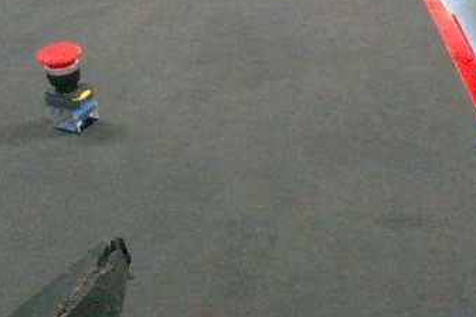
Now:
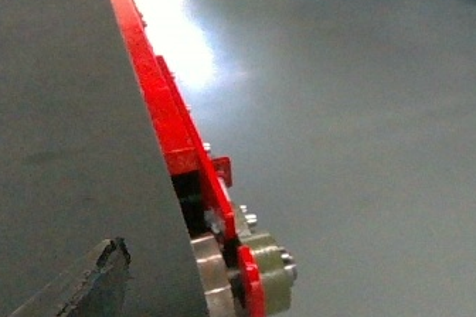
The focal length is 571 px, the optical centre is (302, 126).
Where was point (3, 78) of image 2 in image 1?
[336, 100]
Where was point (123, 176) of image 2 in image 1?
out of view
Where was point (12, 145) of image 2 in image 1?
[359, 192]
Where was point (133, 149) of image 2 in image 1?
out of view
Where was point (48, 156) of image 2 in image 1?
[404, 219]
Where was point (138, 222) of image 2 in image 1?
out of view
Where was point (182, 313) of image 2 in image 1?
out of view
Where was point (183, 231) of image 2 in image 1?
out of view
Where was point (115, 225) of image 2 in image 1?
out of view
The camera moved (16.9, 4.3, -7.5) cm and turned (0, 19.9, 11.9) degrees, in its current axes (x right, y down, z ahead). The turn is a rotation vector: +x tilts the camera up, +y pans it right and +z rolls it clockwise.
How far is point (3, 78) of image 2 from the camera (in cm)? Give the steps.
Match in image 1: (336, 100)
Lens distortion: small
Corrected for the turn = (336, 100) rotated by (0, -19.9, -11.9) degrees = (128, 113)
Disparity in x = 128 − 3 = 125 px
Pixels from centre = 128 − 302 = -174 px
Depth = (focal length × move right − pixels from centre × move ahead) ÷ disparity = (571 × 16.9 − (-174) × (-7.5)) ÷ 125 = (9649.9 − 1305) ÷ 125 = 8344.9 ÷ 125 = 66.8 cm
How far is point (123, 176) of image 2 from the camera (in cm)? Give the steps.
Match in image 1: out of view, so can't triangulate
Estimated depth ≈ 49.3 cm
